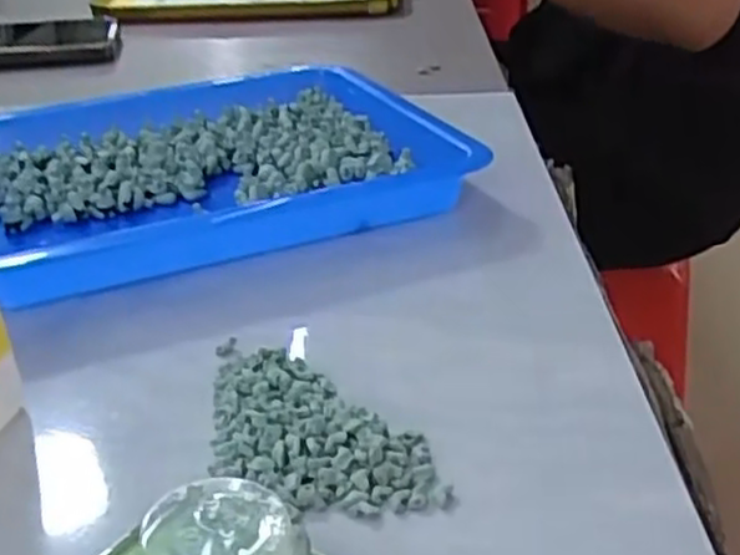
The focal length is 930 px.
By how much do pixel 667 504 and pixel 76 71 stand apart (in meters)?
0.51

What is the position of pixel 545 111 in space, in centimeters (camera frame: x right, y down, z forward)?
(18.2, -17.3, 97.6)

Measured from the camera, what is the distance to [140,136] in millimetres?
447

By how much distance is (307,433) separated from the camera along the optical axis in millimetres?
250

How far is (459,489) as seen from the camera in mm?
241

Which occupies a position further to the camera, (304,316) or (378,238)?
(378,238)

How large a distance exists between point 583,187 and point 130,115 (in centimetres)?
66.5

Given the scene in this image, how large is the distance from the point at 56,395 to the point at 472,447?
0.420 feet

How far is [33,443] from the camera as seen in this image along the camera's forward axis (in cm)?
26.3

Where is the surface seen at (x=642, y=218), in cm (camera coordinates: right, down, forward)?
(29.6, -6.4, 101.9)

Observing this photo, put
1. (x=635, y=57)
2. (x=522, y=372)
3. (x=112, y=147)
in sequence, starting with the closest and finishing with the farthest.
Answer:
(x=522, y=372)
(x=112, y=147)
(x=635, y=57)

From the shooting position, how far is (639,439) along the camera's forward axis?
0.26 m

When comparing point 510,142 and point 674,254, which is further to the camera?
point 674,254

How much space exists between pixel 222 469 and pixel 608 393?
0.12 metres

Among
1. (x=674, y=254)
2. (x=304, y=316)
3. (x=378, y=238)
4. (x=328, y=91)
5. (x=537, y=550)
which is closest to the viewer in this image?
(x=537, y=550)

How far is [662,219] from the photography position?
1.01 meters

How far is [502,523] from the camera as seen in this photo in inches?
9.10

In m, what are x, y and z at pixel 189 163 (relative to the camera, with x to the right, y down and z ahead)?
(-0.081, -0.051, 0.419)

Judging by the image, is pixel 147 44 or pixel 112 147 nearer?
pixel 112 147

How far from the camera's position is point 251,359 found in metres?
0.29

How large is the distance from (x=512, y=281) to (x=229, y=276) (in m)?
0.10

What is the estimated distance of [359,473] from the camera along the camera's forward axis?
23.9 cm

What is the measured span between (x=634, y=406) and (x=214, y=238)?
0.538 ft
